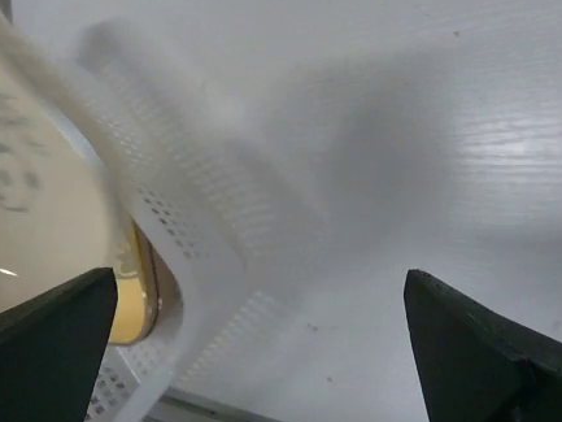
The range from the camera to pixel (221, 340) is 436 mm.
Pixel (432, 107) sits 318 mm from the camera.
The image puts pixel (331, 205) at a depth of 364 mm.
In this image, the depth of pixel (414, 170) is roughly 328 mm.
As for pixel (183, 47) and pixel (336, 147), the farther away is pixel (183, 47).
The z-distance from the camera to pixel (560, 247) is 283 mm.
